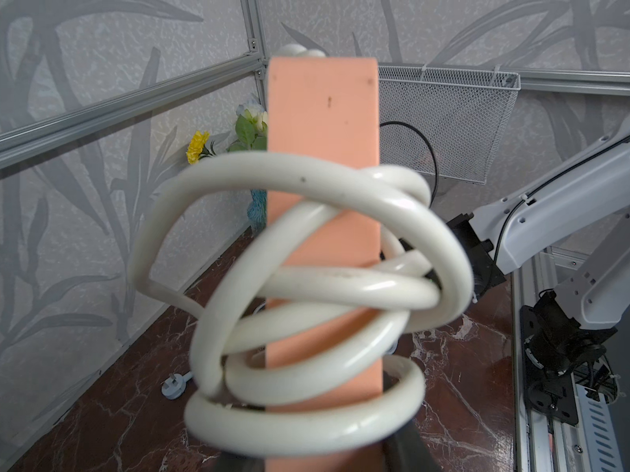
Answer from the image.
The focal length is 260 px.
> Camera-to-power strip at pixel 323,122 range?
2.7 inches
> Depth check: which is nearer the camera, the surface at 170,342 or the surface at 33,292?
the surface at 33,292
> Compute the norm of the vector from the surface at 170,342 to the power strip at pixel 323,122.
25.0 inches
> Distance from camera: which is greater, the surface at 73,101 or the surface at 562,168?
the surface at 73,101
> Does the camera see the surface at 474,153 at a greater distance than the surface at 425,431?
yep
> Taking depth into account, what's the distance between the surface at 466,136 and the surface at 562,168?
14.4 inches
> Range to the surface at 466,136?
23.0 inches
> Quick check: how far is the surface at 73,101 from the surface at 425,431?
29.4 inches
